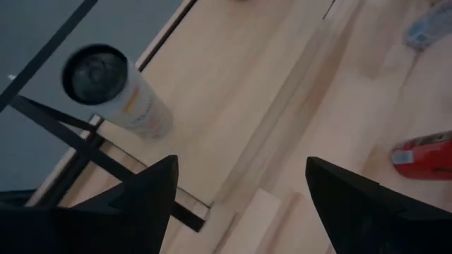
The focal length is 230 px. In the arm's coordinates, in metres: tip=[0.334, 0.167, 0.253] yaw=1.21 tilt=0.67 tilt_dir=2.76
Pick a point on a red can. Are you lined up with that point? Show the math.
Red can: pixel (421, 156)
Spot straight below the gripper: (233, 193)
Offset right in the image ≈ 0.262 m
Offset up in the image ≈ 0.045 m
Image right, in the arm's axes = (cos(yaw), sin(yaw)) = (cos(1.21), sin(1.21)) = (0.353, 0.936)
Image up, in the arm's axes = (-sin(yaw), cos(yaw)) = (-0.936, 0.353)
Move = offset right × image right + offset up × image up = 0.262 × (0.353, 0.936) + 0.045 × (-0.936, 0.353) = (0.050, 0.261) m
Target = tip + move = (0.334, 0.167) + (0.050, 0.261) = (0.384, 0.428) m
Length of the move = √(0.050² + 0.261²) = 0.266 m
Lined up (within 0.02 m)? 0.266 ≥ 0.02, so no
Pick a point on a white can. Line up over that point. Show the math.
White can: pixel (106, 85)
Spot straight below the gripper: (233, 193)
Offset right in the image ≈ -0.106 m
Offset up in the image ≈ 0.075 m
Image right, in the arm's axes = (cos(yaw), sin(yaw)) = (cos(1.21), sin(1.21)) = (0.353, 0.936)
Image up, in the arm's axes = (-sin(yaw), cos(yaw)) = (-0.936, 0.353)
Move = offset right × image right + offset up × image up = -0.106 × (0.353, 0.936) + 0.075 × (-0.936, 0.353) = (-0.108, -0.073) m
Target = tip + move = (0.334, 0.167) + (-0.108, -0.073) = (0.226, 0.094) m
Length of the move = √((-0.108)² + (-0.073)²) = 0.130 m
Lined up to begin with (within 0.02 m)? 0.130 ≥ 0.02, so no
